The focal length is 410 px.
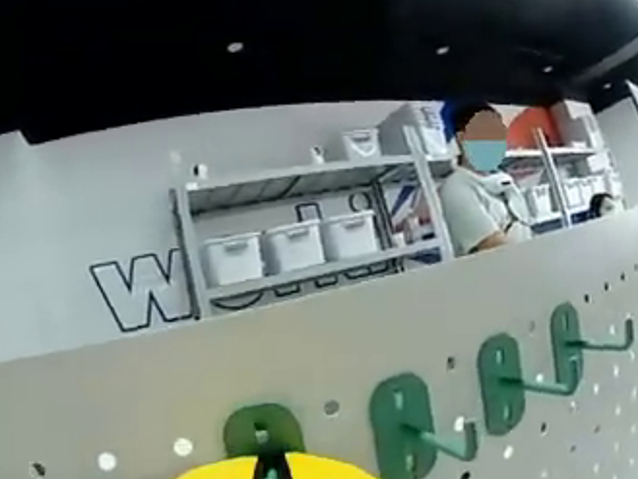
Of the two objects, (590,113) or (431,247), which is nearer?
(431,247)

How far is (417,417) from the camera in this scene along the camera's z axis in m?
0.141

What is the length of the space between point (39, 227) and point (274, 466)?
8.828 ft

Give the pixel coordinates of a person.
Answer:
[479, 196]

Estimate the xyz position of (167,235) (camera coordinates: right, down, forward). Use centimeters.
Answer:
(-99.2, -3.1, 257.7)

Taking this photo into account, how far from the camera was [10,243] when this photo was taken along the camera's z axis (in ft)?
6.673

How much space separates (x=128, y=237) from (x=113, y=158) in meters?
0.584

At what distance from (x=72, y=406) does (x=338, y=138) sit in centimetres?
318.3

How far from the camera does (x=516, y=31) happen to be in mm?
2770

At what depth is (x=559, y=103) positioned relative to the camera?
3984mm

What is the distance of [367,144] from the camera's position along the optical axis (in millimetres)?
2655

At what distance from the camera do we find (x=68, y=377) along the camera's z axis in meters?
0.105

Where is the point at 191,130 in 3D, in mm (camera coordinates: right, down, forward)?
(-896, -786, 2764)

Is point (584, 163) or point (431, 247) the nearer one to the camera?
point (431, 247)

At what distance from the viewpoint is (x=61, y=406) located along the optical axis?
0.102 m

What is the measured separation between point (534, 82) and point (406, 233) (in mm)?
2327

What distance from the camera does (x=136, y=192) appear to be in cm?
255.2

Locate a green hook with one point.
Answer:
(262,433)

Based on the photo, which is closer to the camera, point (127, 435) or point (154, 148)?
point (127, 435)
